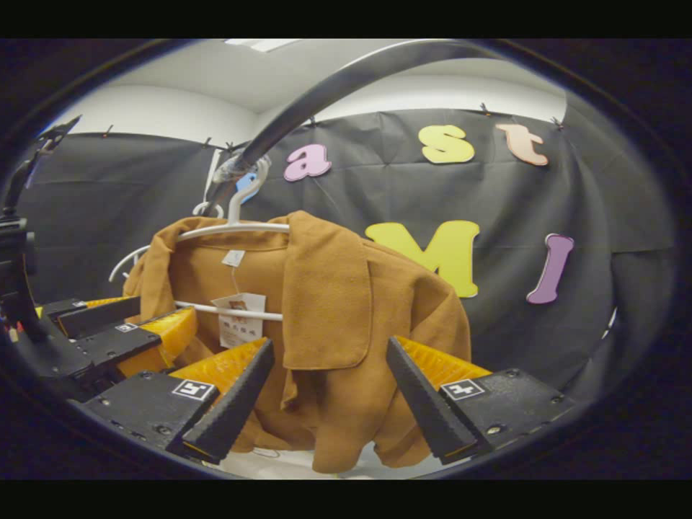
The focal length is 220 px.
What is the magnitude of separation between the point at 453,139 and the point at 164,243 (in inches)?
31.86

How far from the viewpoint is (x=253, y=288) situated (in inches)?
7.24

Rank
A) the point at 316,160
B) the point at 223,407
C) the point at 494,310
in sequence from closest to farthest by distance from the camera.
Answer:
the point at 223,407
the point at 494,310
the point at 316,160

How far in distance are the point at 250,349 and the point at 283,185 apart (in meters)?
0.812

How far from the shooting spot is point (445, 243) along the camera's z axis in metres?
0.607

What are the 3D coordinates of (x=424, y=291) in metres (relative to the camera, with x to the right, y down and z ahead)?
(0.067, 0.029, 0.175)

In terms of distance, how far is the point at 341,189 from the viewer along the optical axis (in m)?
0.725

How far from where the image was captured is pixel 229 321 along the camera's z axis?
0.597 ft

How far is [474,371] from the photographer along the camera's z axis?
8.0 cm

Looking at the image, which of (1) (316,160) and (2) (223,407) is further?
(1) (316,160)

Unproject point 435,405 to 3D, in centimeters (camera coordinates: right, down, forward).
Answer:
(3.6, 6.2, 5.9)

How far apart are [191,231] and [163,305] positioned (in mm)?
88

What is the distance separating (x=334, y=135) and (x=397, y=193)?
1.215ft

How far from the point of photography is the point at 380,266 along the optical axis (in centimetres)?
17.9

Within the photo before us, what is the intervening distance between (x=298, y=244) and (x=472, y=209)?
59.8cm

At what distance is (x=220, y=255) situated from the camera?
0.189 metres

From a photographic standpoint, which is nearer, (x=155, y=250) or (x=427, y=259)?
(x=155, y=250)

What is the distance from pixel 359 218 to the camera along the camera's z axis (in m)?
0.720

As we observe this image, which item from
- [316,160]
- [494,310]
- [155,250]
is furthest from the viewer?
[316,160]

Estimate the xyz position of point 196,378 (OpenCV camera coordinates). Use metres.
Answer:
(-0.071, 0.063, 0.069)

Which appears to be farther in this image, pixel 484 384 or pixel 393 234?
pixel 393 234

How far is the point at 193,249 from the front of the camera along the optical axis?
0.185 m

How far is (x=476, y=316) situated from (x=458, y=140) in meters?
0.652
